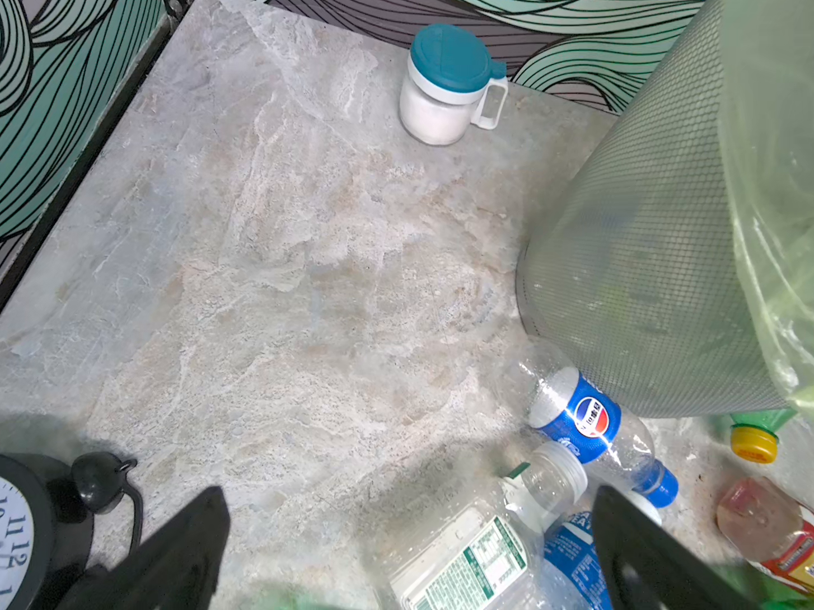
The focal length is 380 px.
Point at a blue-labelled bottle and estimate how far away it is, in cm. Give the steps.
Pixel: (542, 388)
Edge pixels: (568, 449), (612, 401)
Span in the image = √((612 - 568)² + (449 - 401)²) = 65 px
Actual span ≈ 4.9 cm
Distance from the camera = focal length × actual span / span in the image = 380 × 4.9 / 65 = 28.6 cm
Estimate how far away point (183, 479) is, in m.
0.26
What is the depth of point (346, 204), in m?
0.37
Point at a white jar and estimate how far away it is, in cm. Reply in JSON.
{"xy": [453, 94], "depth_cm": 37.0}
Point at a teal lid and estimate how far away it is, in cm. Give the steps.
Pixel: (449, 55)
Edge pixels: (422, 29), (482, 88)
Span in the image = √((482 - 422)² + (88 - 29)²) = 84 px
Actual span ≈ 8.4 cm
Distance from the camera = focal length × actual span / span in the image = 380 × 8.4 / 84 = 38.0 cm
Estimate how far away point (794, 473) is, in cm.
36.9
